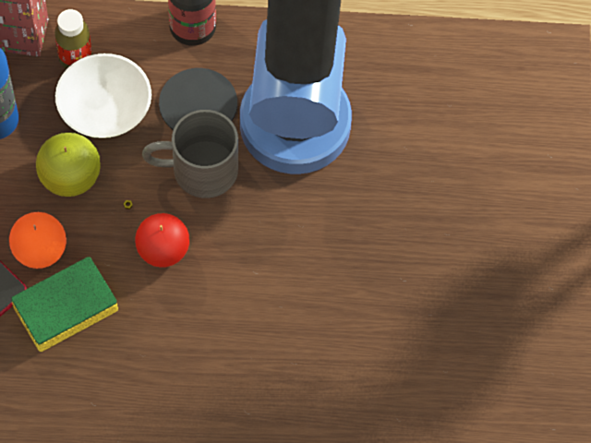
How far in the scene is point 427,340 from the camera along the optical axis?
2.34m

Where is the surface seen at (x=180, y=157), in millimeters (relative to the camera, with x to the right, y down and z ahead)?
(-136, -76, 2342)

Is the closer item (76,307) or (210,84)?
(76,307)

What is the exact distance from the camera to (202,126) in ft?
7.88

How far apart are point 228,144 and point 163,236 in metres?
0.16

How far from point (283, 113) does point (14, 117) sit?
0.35 metres

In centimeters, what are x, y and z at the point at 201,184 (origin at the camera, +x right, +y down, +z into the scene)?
(-11.2, -4.5, 237.6)

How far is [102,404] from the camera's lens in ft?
7.53

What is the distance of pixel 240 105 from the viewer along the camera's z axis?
2.46m

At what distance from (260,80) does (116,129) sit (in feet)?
0.75

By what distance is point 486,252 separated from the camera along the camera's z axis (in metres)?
2.39

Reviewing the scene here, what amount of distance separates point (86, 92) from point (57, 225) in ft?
0.69

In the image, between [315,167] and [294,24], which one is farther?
[315,167]

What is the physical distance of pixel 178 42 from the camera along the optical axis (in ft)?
8.21

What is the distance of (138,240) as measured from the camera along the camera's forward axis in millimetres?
2337

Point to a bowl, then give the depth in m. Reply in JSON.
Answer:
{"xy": [102, 95], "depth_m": 2.462}

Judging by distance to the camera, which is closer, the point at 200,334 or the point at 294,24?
the point at 294,24

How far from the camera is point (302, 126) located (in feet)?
7.66

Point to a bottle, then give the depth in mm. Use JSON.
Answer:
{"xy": [72, 38], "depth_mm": 2416}
